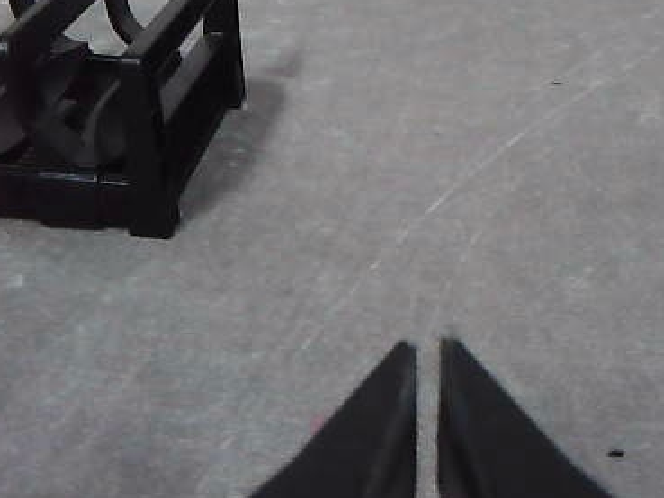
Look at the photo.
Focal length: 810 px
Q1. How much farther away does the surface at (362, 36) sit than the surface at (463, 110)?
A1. ~69 mm

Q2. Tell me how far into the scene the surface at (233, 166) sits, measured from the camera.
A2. ~373 mm

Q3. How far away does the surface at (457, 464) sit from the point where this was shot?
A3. ~99 mm

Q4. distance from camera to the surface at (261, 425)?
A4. ~261 mm

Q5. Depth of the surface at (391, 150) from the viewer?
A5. ~383 mm

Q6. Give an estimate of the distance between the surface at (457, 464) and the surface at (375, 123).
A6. ~316 mm

